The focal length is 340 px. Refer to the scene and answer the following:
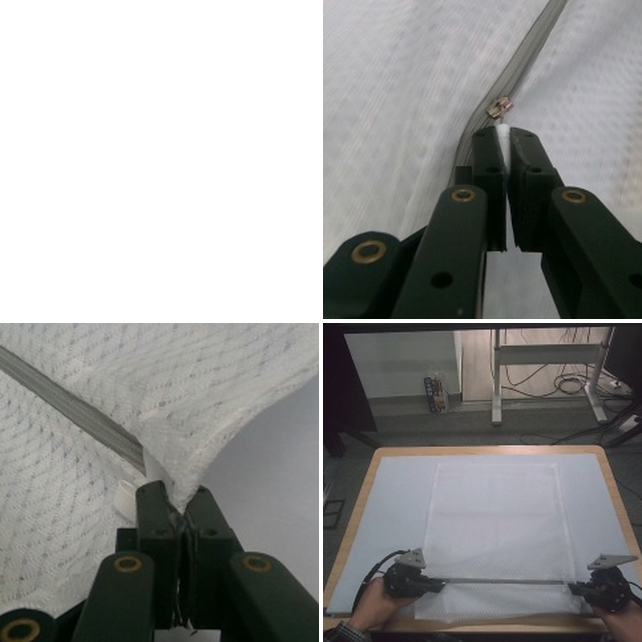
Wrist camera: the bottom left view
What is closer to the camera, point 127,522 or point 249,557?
point 249,557

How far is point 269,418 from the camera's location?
148 millimetres

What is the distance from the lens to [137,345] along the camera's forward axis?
0.16 m

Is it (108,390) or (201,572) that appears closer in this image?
(201,572)

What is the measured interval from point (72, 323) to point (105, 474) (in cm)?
8.7

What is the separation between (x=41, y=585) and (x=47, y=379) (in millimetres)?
99

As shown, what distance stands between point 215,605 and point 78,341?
14.3cm

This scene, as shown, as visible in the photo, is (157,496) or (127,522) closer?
(157,496)

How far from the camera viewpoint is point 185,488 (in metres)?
0.10

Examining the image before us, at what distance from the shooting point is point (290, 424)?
14.5 cm

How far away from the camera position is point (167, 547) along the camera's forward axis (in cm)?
7.8

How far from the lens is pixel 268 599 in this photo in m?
0.06

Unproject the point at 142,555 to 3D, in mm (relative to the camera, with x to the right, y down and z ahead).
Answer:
(-4, 16, 75)

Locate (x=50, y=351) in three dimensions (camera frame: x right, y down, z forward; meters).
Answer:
(-0.055, -0.065, 0.168)

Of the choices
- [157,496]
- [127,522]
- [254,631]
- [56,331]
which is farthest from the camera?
[56,331]

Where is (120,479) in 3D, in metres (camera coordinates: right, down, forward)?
(-0.016, -0.001, 0.134)

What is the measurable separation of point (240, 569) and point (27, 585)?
9.0 centimetres

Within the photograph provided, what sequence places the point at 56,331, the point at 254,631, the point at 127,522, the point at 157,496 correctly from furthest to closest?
the point at 56,331
the point at 127,522
the point at 157,496
the point at 254,631

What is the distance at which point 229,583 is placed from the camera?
7.0 cm

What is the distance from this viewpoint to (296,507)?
0.14m

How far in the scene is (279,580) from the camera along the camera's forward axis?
0.07 metres

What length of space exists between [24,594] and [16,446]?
0.07 meters

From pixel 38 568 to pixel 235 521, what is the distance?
80 mm
